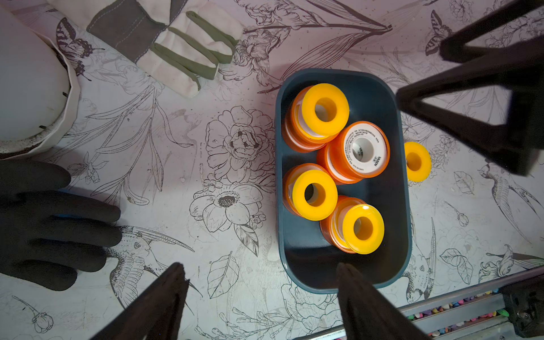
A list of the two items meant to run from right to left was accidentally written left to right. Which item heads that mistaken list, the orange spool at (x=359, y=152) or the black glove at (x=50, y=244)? the black glove
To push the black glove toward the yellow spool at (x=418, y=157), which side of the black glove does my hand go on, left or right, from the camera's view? left
